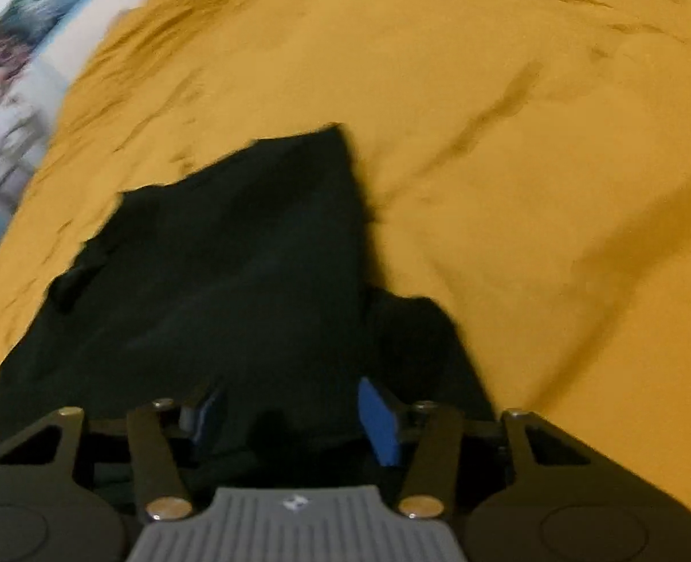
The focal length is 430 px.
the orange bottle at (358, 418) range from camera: Orange bottle not visible
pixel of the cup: No cup in this image
the yellow sheet at (531, 125) z-depth: 18.4 cm
